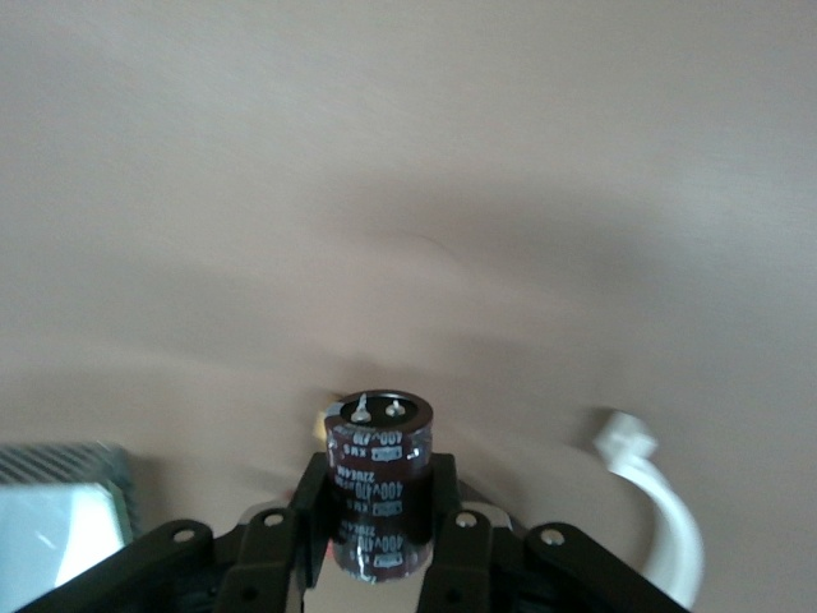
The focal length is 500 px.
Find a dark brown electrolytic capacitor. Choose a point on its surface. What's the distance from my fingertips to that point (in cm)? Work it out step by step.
Where the fingertips would meet: at (381, 499), depth ~ 16.4 cm
Dark brown electrolytic capacitor: at (377, 442), depth ~ 13.1 cm
Ahead = object depth - fingertip depth = 13.1 - 16.4 = -3.3 cm
Right of the fingertips ~ 0.1 cm
Down from the fingertips ~ -2.8 cm
Straight-line distance = sqrt(ahead**2 + right**2 + down**2) = sqrt((-3.3)**2 + 0.1**2 + (-2.8)**2) = 4.3 cm
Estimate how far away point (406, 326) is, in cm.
26.1
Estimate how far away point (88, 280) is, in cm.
25.2
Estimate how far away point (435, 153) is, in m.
0.236
